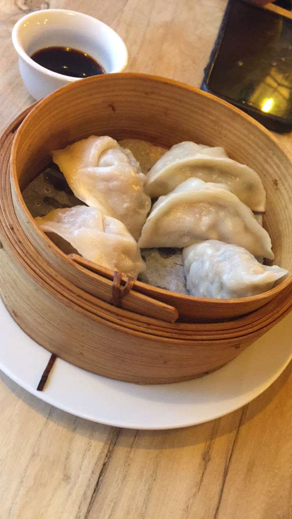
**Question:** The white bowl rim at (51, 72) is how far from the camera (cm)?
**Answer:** 39.2 centimetres

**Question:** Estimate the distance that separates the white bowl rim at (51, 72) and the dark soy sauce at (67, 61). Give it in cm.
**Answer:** 3.4 centimetres

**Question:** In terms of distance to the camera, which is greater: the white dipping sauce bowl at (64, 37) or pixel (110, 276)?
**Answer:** the white dipping sauce bowl at (64, 37)

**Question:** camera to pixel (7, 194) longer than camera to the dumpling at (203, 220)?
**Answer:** no

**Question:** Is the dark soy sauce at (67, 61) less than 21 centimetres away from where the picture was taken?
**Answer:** no

